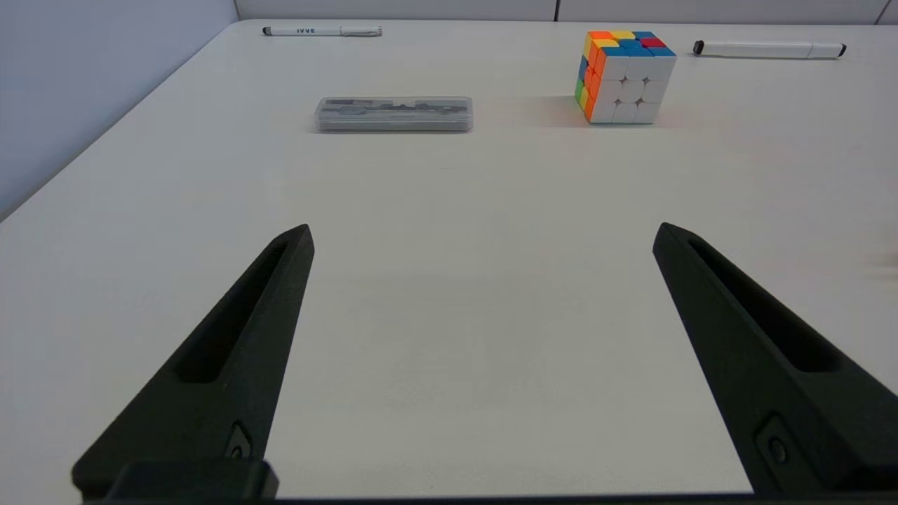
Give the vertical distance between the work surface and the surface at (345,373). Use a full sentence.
Relative to the work surface, the height of the surface at (345,373) is 0 in.

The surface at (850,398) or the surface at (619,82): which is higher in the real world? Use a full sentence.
Of the surface at (850,398) and the surface at (619,82), the surface at (850,398) is higher.

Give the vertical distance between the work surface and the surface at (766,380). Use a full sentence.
The surface at (766,380) is 4 in above the work surface.

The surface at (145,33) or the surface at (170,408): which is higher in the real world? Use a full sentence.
The one that's higher is the surface at (170,408).

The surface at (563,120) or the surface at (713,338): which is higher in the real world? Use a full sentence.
The one that's higher is the surface at (713,338).

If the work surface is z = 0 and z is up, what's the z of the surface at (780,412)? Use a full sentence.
Measured up from the work surface, the surface at (780,412) is at 4 in.

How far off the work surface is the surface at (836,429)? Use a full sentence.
Measured up from the work surface, the surface at (836,429) is at 4 in.

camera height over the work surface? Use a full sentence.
The camera is 7 in above the work surface.

